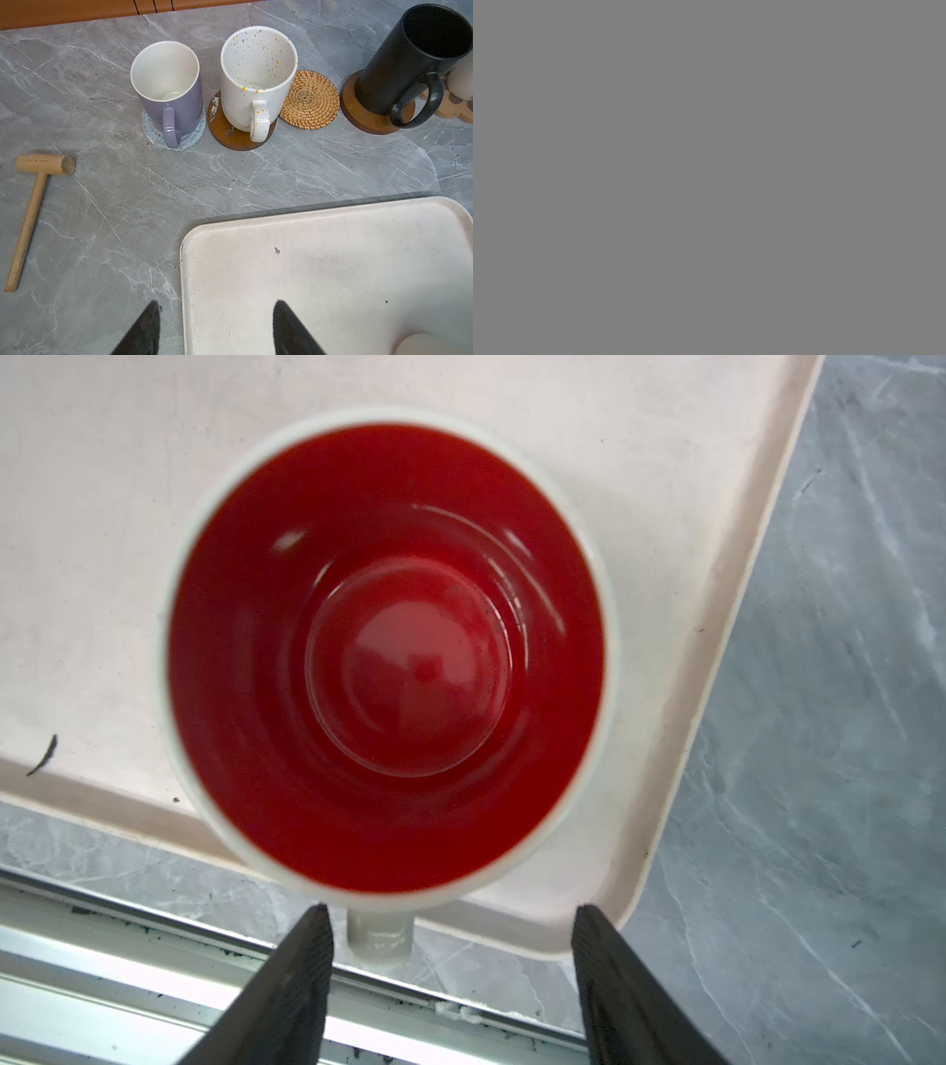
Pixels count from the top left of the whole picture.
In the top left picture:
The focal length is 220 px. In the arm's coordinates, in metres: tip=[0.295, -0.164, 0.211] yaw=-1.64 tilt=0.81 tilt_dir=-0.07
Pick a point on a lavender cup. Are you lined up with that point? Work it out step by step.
Lavender cup: at (170, 87)
Going straight down, the gripper lands at: (219, 286)
Gap right in the image: about -0.074 m
Gap up in the image: about 0.272 m
Image right, in the arm's axes = (cos(yaw), sin(yaw)) = (cos(-1.64), sin(-1.64)) = (-0.069, -0.998)
Image up, in the arm's axes = (-sin(yaw), cos(yaw)) = (0.998, -0.069)
Move = gap right * image right + gap up * image up = -0.074 * (-0.069, -0.998) + 0.272 * (0.998, -0.069) = (0.277, 0.055) m
Goal = tip + move = (0.295, -0.164) + (0.277, 0.055) = (0.572, -0.109) m
Distance to move = sqrt(0.277^2 + 0.055^2) = 0.282 m
Lined up (within 0.02 m)? 0.282 >= 0.02, so no
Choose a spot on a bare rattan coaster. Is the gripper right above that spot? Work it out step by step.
Bare rattan coaster: at (309, 98)
Going straight down, the gripper lands at: (219, 286)
Gap right in the image: about 0.149 m
Gap up in the image: about 0.264 m
Image right, in the arm's axes = (cos(yaw), sin(yaw)) = (cos(-1.64), sin(-1.64)) = (-0.069, -0.998)
Image up, in the arm's axes = (-sin(yaw), cos(yaw)) = (0.998, -0.069)
Move = gap right * image right + gap up * image up = 0.149 * (-0.069, -0.998) + 0.264 * (0.998, -0.069) = (0.253, -0.167) m
Goal = tip + move = (0.295, -0.164) + (0.253, -0.167) = (0.548, -0.331) m
Distance to move = sqrt(0.253^2 + (-0.167)^2) = 0.303 m
Lined up (within 0.02 m)? 0.303 >= 0.02, so no
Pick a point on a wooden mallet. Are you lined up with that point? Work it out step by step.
Wooden mallet: at (31, 207)
Going straight down, the gripper lands at: (219, 286)
Gap right in the image: about -0.261 m
Gap up in the image: about 0.097 m
Image right, in the arm's axes = (cos(yaw), sin(yaw)) = (cos(-1.64), sin(-1.64)) = (-0.069, -0.998)
Image up, in the arm's axes = (-sin(yaw), cos(yaw)) = (0.998, -0.069)
Move = gap right * image right + gap up * image up = -0.261 * (-0.069, -0.998) + 0.097 * (0.998, -0.069) = (0.115, 0.254) m
Goal = tip + move = (0.295, -0.164) + (0.115, 0.254) = (0.410, 0.090) m
Distance to move = sqrt(0.115^2 + 0.254^2) = 0.279 m
Lined up (within 0.02 m)? 0.279 >= 0.02, so no
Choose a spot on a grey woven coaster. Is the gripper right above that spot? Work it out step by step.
Grey woven coaster: at (193, 136)
Going straight down, the gripper lands at: (219, 286)
Gap right in the image: about -0.038 m
Gap up in the image: about 0.204 m
Image right, in the arm's axes = (cos(yaw), sin(yaw)) = (cos(-1.64), sin(-1.64)) = (-0.069, -0.998)
Image up, in the arm's axes = (-sin(yaw), cos(yaw)) = (0.998, -0.069)
Move = gap right * image right + gap up * image up = -0.038 * (-0.069, -0.998) + 0.204 * (0.998, -0.069) = (0.206, 0.024) m
Goal = tip + move = (0.295, -0.164) + (0.206, 0.024) = (0.501, -0.140) m
Distance to move = sqrt(0.206^2 + 0.024^2) = 0.207 m
Lined up (within 0.02 m)? 0.207 >= 0.02, so no
